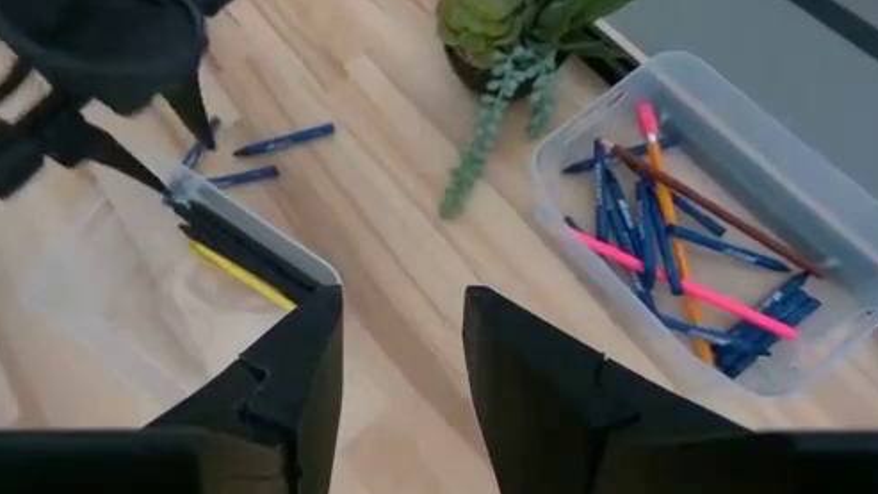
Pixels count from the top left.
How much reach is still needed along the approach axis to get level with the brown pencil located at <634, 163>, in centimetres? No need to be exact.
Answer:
About 31 cm along the axis.
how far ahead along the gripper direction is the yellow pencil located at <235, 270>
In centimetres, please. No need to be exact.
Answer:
It's 30 cm.
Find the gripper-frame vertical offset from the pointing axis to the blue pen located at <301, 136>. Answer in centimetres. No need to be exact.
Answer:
The up/down move of the end effector in its own frame that lines it up with the blue pen located at <301, 136> is 6 cm down.
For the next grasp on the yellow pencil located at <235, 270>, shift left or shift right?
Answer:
Hmm, left.
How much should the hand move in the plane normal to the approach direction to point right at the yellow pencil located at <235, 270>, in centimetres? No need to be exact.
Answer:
To line the gripper up with the yellow pencil located at <235, 270> in its own frame, it should move 10 cm to the left and 14 cm down.
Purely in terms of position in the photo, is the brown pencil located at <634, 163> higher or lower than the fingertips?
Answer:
In the photo, the brown pencil located at <634, 163> appears higher than the fingertips.
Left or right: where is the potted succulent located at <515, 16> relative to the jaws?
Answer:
Right, judging by the image.
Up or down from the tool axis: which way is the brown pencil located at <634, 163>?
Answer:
In gripper coordinates, pointing straight at the brown pencil located at <634, 163> requires the gripper to move down.
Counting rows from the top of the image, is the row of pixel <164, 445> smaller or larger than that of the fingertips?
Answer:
The row number is larger for pixel <164, 445>.
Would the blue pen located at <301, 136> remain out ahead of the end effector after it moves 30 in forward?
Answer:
no
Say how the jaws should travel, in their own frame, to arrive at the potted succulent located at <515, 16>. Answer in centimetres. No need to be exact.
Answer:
It's 10 cm to the right, 4 cm up and 34 cm forward in the gripper's frame.
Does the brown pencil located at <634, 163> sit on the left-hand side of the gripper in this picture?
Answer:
no
